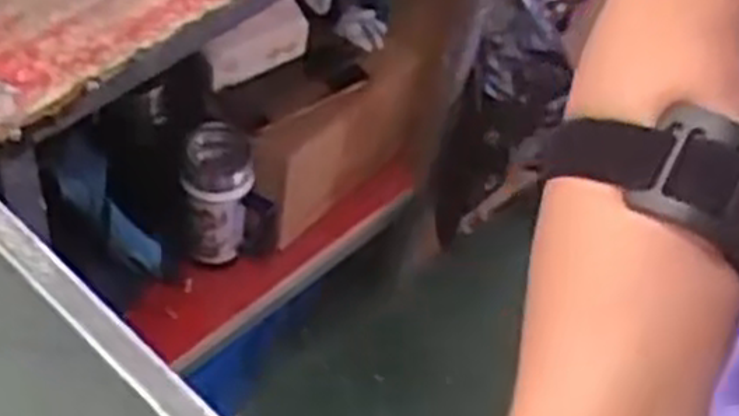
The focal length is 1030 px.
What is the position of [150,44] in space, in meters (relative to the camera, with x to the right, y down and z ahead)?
(-0.157, -0.116, 0.738)

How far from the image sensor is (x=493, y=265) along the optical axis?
5.592 ft

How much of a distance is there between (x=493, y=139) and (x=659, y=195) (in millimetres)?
1062

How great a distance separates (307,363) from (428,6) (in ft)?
1.855

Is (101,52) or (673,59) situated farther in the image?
(101,52)

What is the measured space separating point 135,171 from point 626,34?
896mm

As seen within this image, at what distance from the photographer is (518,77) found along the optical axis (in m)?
1.386

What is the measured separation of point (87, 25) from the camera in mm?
728

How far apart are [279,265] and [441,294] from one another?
0.470 meters

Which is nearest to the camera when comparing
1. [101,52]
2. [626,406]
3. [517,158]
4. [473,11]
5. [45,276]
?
[626,406]

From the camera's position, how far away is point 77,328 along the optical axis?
1.803 feet

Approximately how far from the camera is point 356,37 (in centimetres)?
127.8

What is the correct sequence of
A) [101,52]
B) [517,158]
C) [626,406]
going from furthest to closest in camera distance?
[517,158] → [101,52] → [626,406]

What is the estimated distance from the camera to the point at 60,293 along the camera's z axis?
0.564 meters

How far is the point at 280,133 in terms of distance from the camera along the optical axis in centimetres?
119.5

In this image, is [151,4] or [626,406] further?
[151,4]

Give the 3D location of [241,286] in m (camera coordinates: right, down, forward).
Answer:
(-0.152, 0.093, 1.210)

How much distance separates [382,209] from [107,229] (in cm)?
37.9

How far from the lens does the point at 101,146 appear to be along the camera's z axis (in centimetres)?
114.1

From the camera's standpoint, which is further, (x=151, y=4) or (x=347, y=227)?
(x=347, y=227)

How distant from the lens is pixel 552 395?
319 mm

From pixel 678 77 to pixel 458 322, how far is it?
52.31 inches

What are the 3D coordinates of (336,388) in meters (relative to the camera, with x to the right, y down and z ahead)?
(-0.050, 0.268, 1.519)
